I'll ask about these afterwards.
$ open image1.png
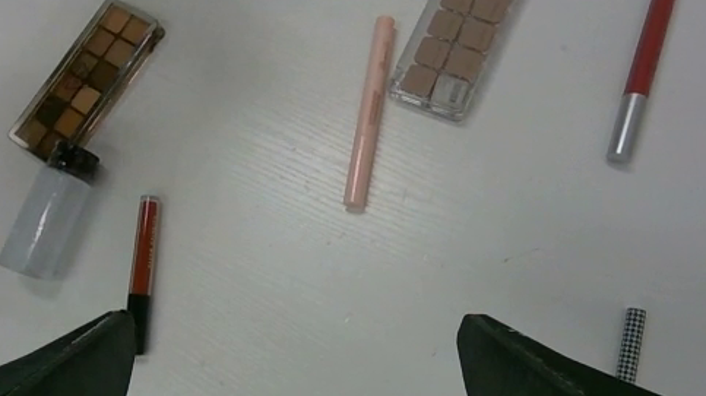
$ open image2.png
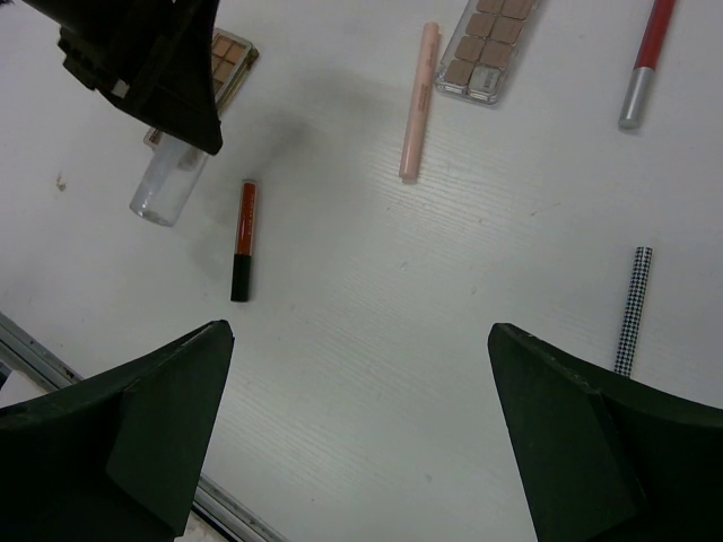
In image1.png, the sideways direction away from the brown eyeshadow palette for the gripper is right.
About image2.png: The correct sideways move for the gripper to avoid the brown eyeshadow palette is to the left.
